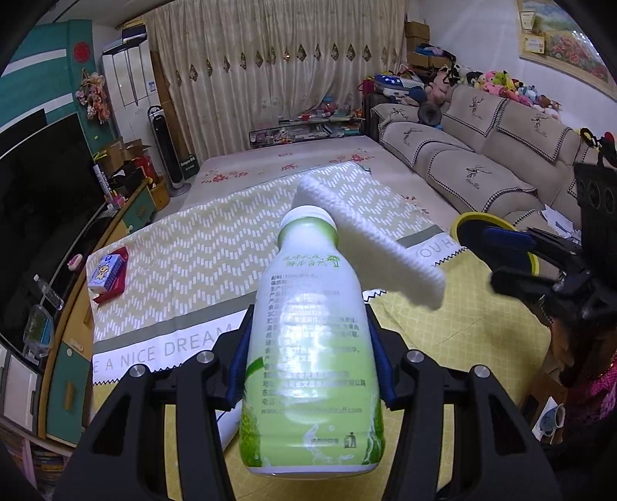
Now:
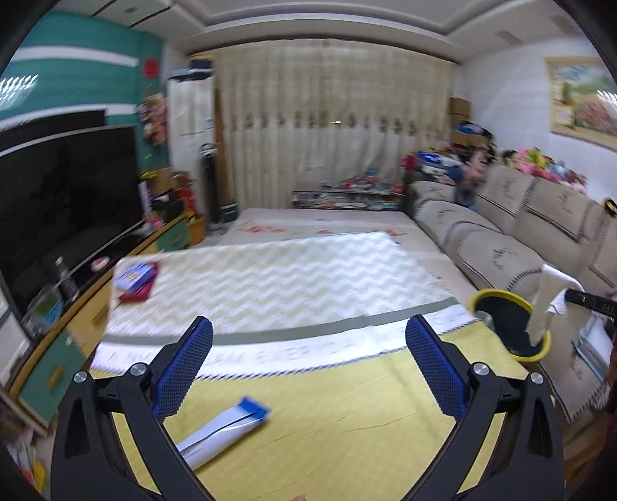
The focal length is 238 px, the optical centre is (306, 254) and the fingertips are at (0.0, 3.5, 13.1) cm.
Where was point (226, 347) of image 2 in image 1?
[212, 322]
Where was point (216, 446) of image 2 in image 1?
[229, 431]
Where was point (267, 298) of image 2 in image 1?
[241, 256]
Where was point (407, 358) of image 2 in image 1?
[396, 299]
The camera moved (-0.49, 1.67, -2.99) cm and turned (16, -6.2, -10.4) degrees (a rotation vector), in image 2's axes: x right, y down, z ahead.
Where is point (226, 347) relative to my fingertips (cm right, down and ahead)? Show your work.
Match in image 1: (212, 322)
Lens distortion: too large to triangulate
Estimated depth ~ 29.0 cm
Right of the camera ~ -10.7 cm
Down from the camera ~ 12.5 cm
From the fingertips = (right, down, depth) - fingertips = (-10.7, 12.5, 29.0) - (0.0, 3.5, 13.1) = (-10.7, 9.0, 15.9) cm
Would the fingertips close on that exact spot? no
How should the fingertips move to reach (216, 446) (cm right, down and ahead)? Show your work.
Match in image 1: (229, 431)
Lens distortion: too large to triangulate
Estimated depth ~ 15.3 cm
Right of the camera ~ -8.3 cm
Down from the camera ~ 17.7 cm
From the fingertips = (right, down, depth) - fingertips = (-8.3, 17.7, 15.3) - (0.0, 3.5, 13.1) = (-8.3, 14.2, 2.2) cm
Would the fingertips close on that exact spot? no
